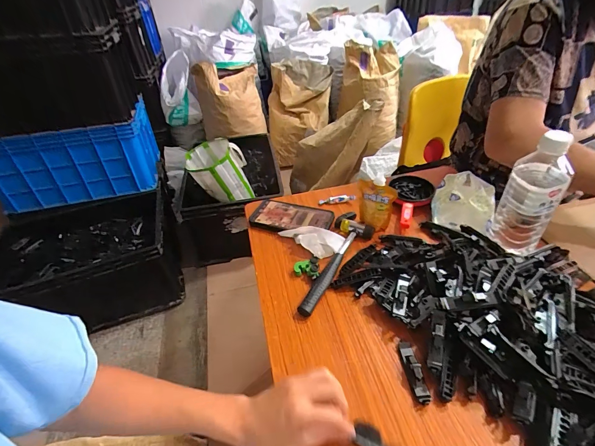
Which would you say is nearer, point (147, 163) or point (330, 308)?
point (330, 308)

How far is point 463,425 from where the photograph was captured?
0.359m

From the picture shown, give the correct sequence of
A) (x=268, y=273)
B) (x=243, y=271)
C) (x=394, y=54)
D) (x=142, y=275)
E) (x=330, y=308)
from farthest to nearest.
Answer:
(x=394, y=54), (x=243, y=271), (x=142, y=275), (x=268, y=273), (x=330, y=308)

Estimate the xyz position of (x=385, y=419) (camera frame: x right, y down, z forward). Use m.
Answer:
(0.101, 0.225, 0.367)

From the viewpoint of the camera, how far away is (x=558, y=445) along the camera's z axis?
32.3 centimetres

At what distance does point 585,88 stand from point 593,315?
0.465 m

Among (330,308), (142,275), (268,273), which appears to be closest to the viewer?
(330,308)

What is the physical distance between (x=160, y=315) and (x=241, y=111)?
46.78 inches

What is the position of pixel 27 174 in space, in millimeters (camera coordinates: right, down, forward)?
(-1091, -195, 1297)

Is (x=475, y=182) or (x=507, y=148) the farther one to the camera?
(x=475, y=182)

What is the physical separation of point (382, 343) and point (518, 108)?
1.524 feet

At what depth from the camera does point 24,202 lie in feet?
4.481

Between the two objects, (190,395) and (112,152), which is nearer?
(190,395)

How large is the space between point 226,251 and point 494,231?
117.3cm

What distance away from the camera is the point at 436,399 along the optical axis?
0.380 metres

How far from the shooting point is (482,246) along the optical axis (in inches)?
20.87

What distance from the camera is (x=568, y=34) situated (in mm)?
559

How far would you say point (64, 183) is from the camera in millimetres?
1355

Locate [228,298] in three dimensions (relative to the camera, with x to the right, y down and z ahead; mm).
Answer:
(-291, 318, 1354)

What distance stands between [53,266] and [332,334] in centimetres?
128.5

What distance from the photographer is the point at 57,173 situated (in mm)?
1328

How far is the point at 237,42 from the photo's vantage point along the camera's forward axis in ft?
7.172

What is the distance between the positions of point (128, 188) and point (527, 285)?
1495 mm
